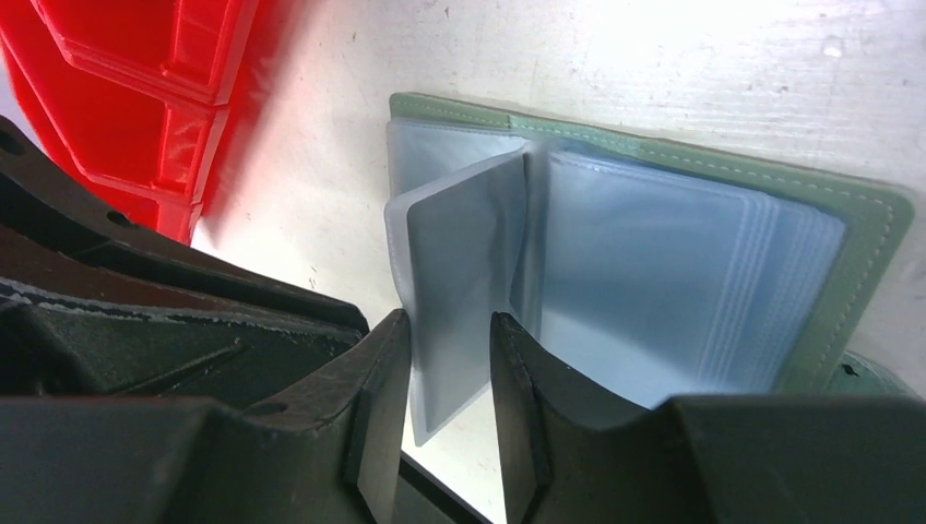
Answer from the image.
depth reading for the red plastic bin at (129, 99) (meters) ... 0.312
